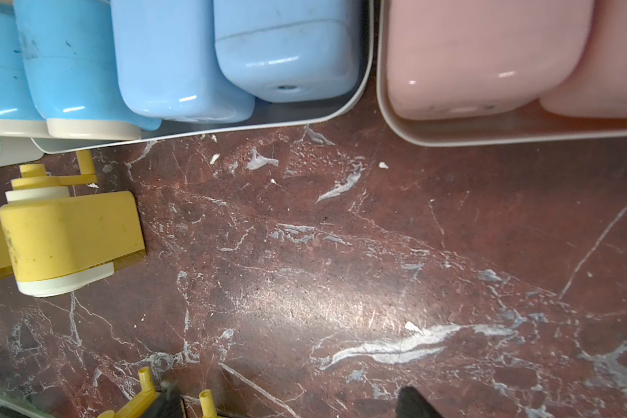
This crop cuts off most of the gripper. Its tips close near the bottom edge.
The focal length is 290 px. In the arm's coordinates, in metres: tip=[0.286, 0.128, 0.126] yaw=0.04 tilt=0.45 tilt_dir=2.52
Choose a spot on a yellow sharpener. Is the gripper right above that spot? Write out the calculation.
Yellow sharpener: at (75, 238)
Where the gripper would land: (350, 283)
Gap right in the image ≈ -0.190 m
Gap up in the image ≈ 0.026 m
Image right, in the arm's axes = (cos(yaw), sin(yaw)) = (cos(0.04), sin(0.04)) = (0.999, 0.040)
Image up, in the arm's axes = (-sin(yaw), cos(yaw)) = (-0.040, 0.999)
Move = gap right × image right + gap up × image up = -0.190 × (0.999, 0.040) + 0.026 × (-0.040, 0.999) = (-0.191, 0.018) m
New position = tip + move = (0.286, 0.128) + (-0.191, 0.018) = (0.095, 0.146) m
Length of the move = √((-0.191)² + 0.018²) = 0.192 m
Lined up (within 0.02 m)? 0.192 ≥ 0.02, so no
